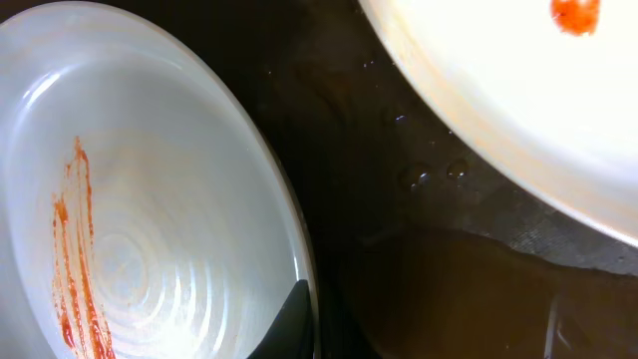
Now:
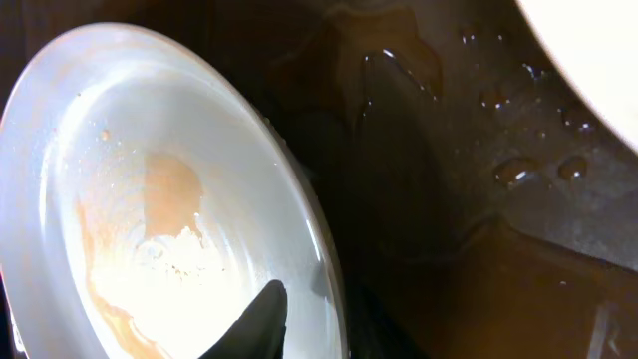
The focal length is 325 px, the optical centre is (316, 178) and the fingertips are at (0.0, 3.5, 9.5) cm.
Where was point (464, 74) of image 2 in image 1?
[367, 94]
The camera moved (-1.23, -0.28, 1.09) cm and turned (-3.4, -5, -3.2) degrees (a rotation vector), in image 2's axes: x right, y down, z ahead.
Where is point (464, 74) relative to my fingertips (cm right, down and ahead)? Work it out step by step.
In image 1: (367, 94)
Lens distortion: small
With the camera's turn undone = (367, 94) rotated by (3.4, 5, 3.2) degrees = (403, 75)
Disparity in x = 403 − 464 = -61 px
Pixels from centre = 403 − 316 = 87 px
Depth = (focal length × move right − pixels from centre × move ahead) / disparity = (325 × (-1.23) − 87 × 1.09) / (-61) = (-399.75 − 94.83) / (-61) = -494.58 / (-61) = 8.1 cm
Right of the camera = (x − centre x) × depth / focal length = (464 − 316) × 8.1 / 325 = 3.7 cm
Down from the camera = (y − centre y) × depth / focal length = (74 − 178) × 8.1 / 325 = -2.6 cm
From the fingertips = (right, down, depth) − fingertips = (3.7, -2.6, 8.1) − (0.0, 3.5, 9.5) = (3.7, -6.1, -1.4) cm
Between the fingers? no
